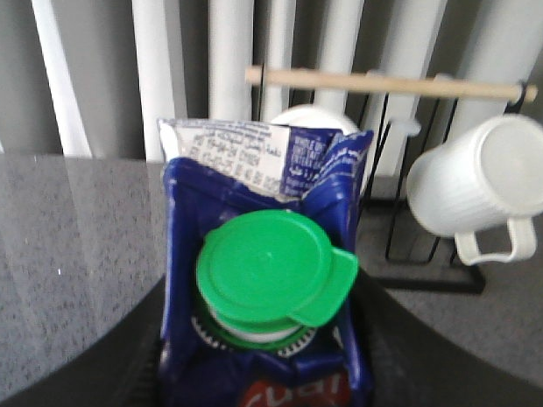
Point <486, 303>: more than 0.7 m from the lens or not? (yes/no) No.
Depth-wise, which is further back, point <514, 256> or point <136, 22>? Point <136, 22>.
What distance separates point <514, 256> from point <136, 22>, in metres? Approximately 0.421 m.
Guess how far point <16, 90> is from the lens. [metres] Approximately 0.520 m.
Depth to point <519, 93>, please. [metres] Approximately 0.358 m.
